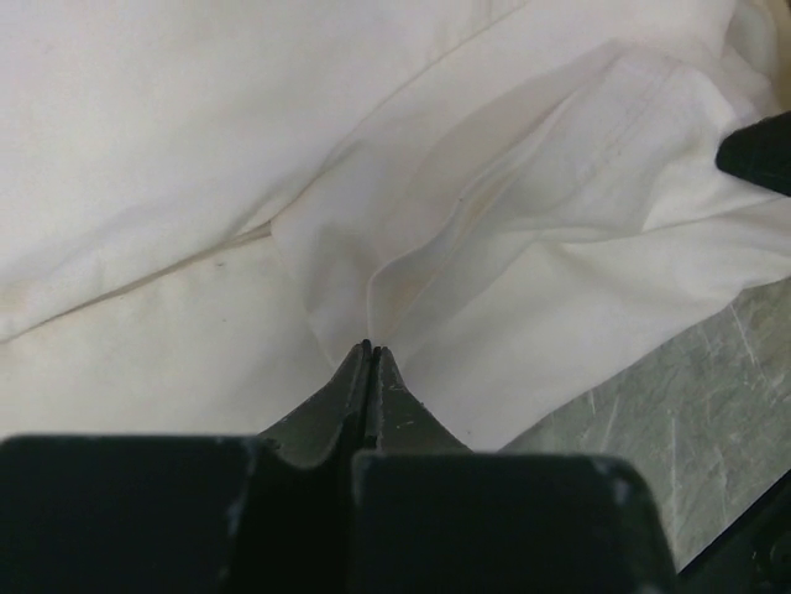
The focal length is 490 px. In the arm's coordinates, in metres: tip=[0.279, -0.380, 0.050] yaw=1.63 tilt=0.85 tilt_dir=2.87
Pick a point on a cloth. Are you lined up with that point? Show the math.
Cloth: at (487, 191)
Where the gripper would land if it went straight down: (352, 343)
Error right in the image: about 0.043 m
Error up in the image: about 0.055 m
Image right, in the arm's axes = (cos(yaw), sin(yaw)) = (cos(1.63), sin(1.63)) = (-0.059, 0.998)
Image up, in the arm's axes = (-sin(yaw), cos(yaw)) = (-0.998, -0.059)
Move = error right * image right + error up * image up = 0.043 * (-0.059, 0.998) + 0.055 * (-0.998, -0.059) = (-0.057, 0.040) m
Target = tip + move = (0.279, -0.380) + (-0.057, 0.040) = (0.222, -0.340) m
Length of the move = sqrt((-0.057)^2 + 0.040^2) = 0.070 m
Lined up (within 0.02 m)? 0.070 >= 0.02, so no
